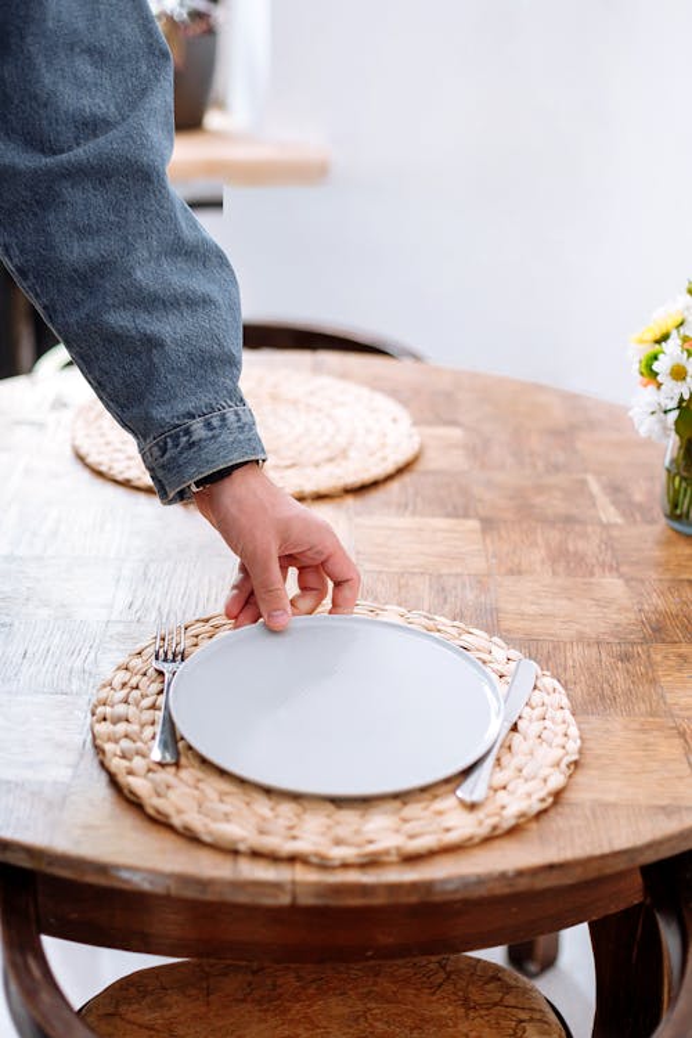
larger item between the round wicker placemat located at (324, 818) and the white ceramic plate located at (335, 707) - The round wicker placemat.
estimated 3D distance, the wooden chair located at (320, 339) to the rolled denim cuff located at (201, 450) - 1.11 m.
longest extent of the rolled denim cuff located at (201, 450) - 0.10 m.
